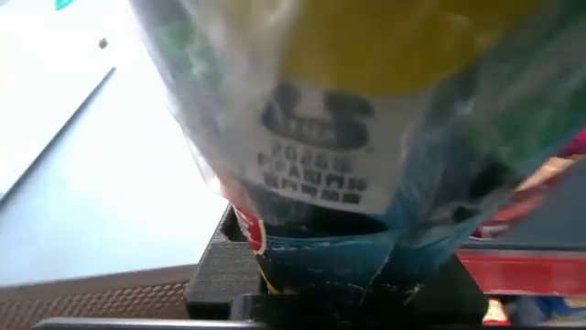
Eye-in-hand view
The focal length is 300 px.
please estimate depth for the spot at (565, 260)
Answer:
24.8 cm
which one closer to camera, the spot at (121, 305) or the spot at (514, 249)?
Answer:
the spot at (514, 249)
Calculate the distance from the spot at (528, 230) to the spot at (544, 247).
Answer:
1.6 cm
How far back from the lens is the spot at (502, 272)?
Answer:
25.6 cm
